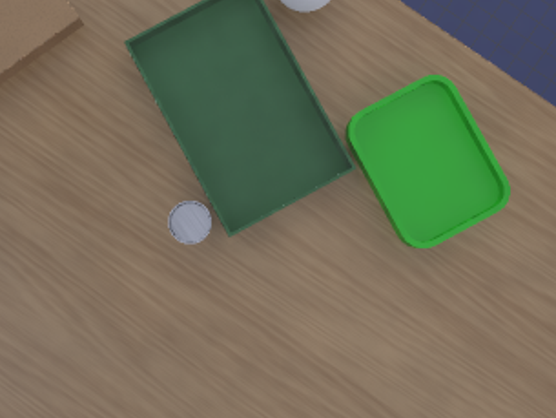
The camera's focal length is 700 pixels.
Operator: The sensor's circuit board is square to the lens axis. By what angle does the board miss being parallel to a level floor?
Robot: 6 deg
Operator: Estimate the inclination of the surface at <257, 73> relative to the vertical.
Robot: 90 deg
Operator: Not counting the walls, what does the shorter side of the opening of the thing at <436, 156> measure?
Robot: 4 inches
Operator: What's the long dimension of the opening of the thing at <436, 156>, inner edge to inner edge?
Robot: 5 inches
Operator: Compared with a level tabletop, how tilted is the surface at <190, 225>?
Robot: 0 deg
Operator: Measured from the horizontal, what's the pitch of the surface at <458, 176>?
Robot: 0 deg
